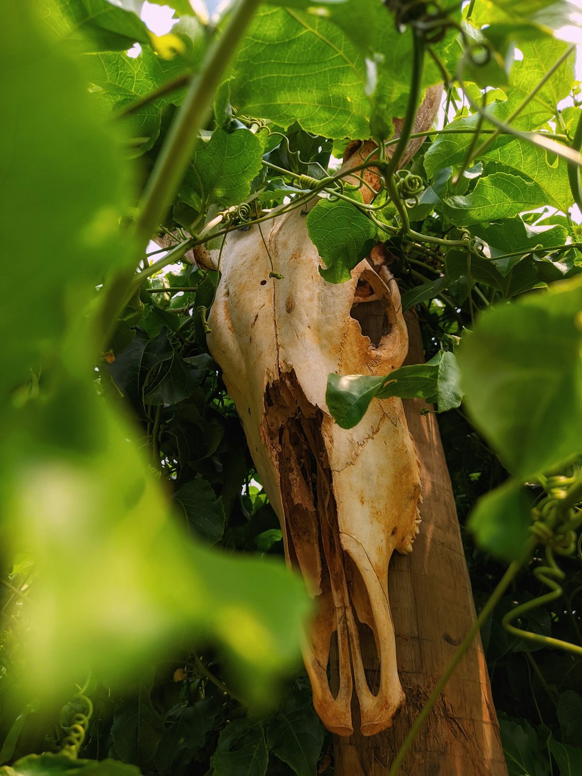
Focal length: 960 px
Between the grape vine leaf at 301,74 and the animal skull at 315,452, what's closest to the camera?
It's the grape vine leaf.
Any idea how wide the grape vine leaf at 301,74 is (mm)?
Around 106 millimetres, I'd say.
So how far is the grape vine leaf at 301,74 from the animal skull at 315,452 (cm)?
approx 35.2 centimetres
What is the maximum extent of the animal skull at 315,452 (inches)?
Somewhere around 19.3 inches.
